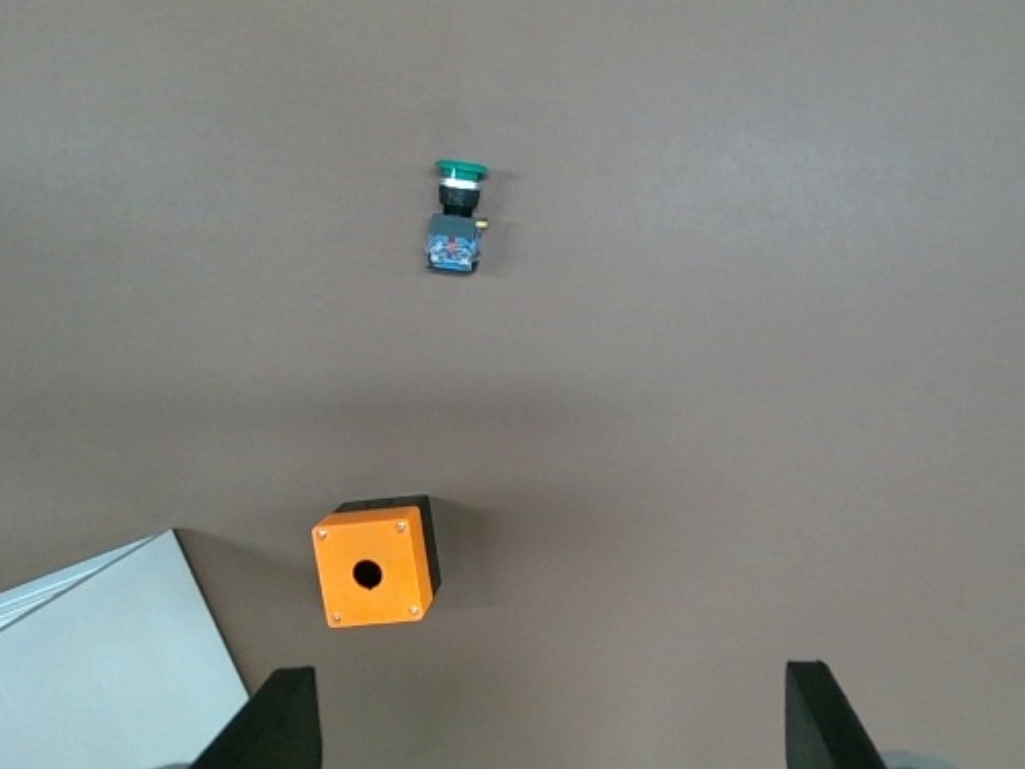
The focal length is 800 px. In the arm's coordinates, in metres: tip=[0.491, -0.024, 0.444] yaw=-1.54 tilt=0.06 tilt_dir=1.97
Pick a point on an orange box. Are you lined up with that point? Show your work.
Orange box: at (374, 562)
Where the gripper would land: (616, 387)
Error right in the image ≈ -0.177 m
Error up in the image ≈ -0.121 m
Image right, in the arm's axes = (cos(yaw), sin(yaw)) = (cos(-1.54), sin(-1.54)) = (0.031, -1.000)
Image up, in the arm's axes = (-sin(yaw), cos(yaw)) = (1.000, 0.031)
Move = error right × image right + error up × image up = -0.177 × (0.031, -1.000) + (-0.121) × (1.000, 0.031) = (-0.126, 0.173) m
Goal = tip + move = (0.491, -0.024) + (-0.126, 0.173) = (0.365, 0.149) m
Length of the move = √((-0.126)² + 0.173²) = 0.214 m
Lined up (within 0.02 m)? 0.214 ≥ 0.02, so no
